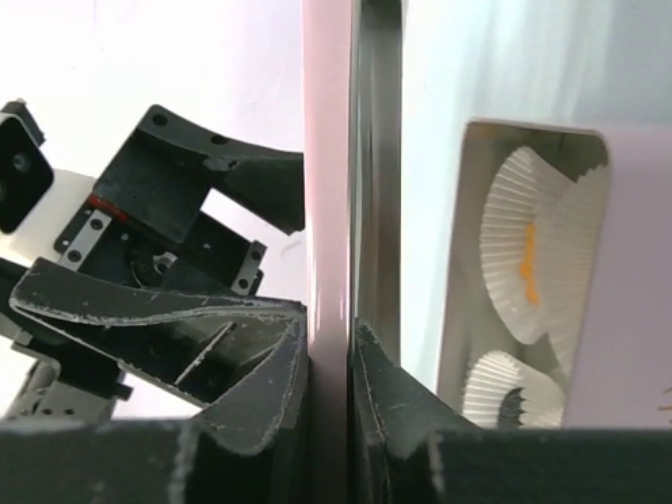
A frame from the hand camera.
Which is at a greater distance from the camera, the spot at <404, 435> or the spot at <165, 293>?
spot at <165, 293>
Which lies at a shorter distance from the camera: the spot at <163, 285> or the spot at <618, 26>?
spot at <618, 26>
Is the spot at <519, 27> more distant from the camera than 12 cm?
yes
